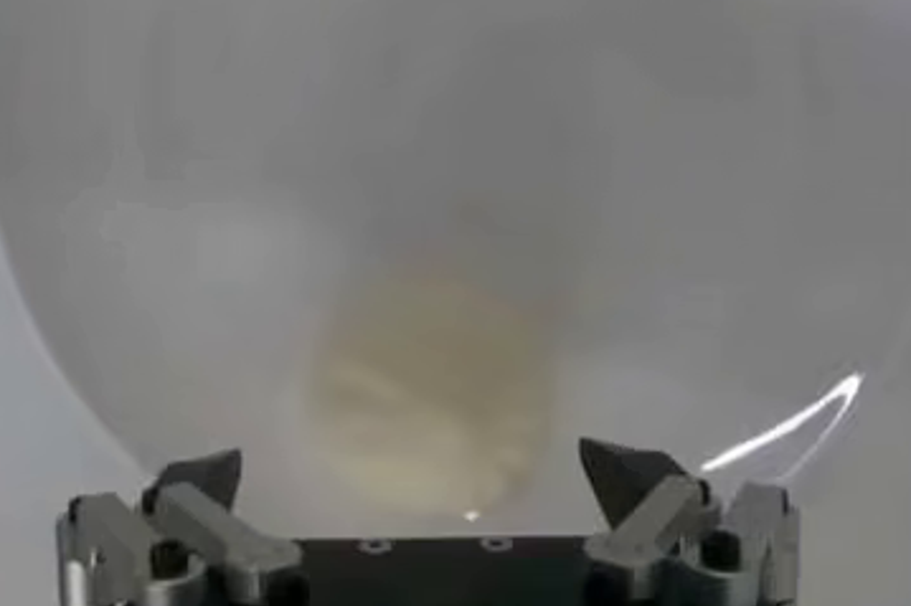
The real width of the baozi at (427, 391) is roughly 3.3 inches.
The baozi at (427, 391) has a depth from the camera of 11.2 inches.
